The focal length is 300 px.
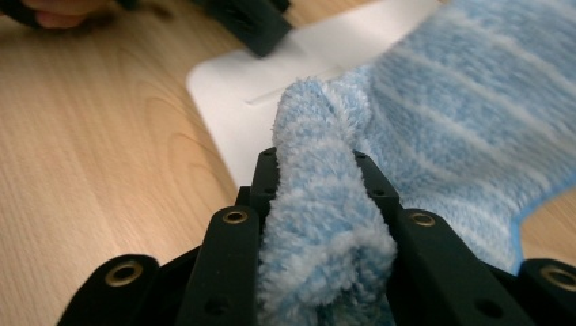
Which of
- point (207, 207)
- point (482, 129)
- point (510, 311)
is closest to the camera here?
point (510, 311)

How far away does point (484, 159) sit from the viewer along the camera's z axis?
0.117 m

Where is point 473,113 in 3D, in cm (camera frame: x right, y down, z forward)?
(7.3, -1.9, 11.5)

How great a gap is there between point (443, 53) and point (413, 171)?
4.8cm

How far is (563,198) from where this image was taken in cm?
15.0

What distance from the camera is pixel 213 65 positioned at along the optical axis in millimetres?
180

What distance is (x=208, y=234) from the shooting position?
66 mm

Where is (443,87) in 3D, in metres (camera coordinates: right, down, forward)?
(0.068, -0.033, 0.129)

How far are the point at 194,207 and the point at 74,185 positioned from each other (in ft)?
0.200

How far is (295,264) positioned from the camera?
0.214 feet

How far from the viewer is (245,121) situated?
6.41 inches

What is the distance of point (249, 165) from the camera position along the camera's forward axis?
0.497 feet

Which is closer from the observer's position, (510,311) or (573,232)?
(510,311)

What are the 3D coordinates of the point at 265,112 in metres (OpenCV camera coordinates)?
(-0.012, -0.029, 0.166)

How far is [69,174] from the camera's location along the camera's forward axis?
14.6 centimetres

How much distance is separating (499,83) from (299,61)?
108 millimetres

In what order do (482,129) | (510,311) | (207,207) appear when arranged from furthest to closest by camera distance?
(207,207)
(482,129)
(510,311)

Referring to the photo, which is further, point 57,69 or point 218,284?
point 57,69

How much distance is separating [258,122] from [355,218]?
10.3cm

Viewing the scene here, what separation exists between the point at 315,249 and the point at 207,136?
0.109 metres

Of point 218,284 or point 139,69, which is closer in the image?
point 218,284

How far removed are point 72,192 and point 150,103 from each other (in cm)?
5.9

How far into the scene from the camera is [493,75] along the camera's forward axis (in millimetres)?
111
